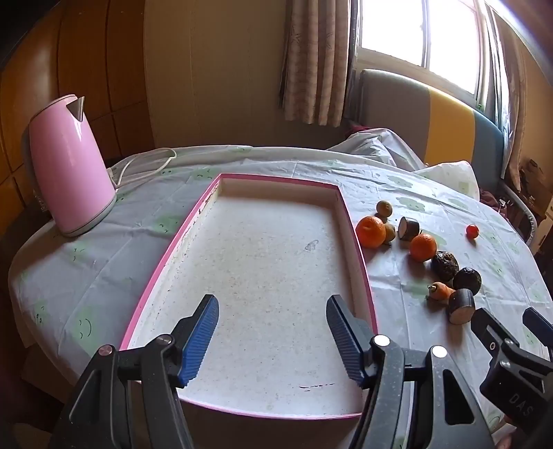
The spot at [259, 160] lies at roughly 426 mm from the camera.
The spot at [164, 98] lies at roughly 1155 mm from the camera.
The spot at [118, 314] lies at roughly 165 mm from the camera.
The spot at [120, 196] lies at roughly 340 mm from the camera.
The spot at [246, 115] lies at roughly 1169 mm from the camera.
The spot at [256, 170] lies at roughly 392 mm from the camera.
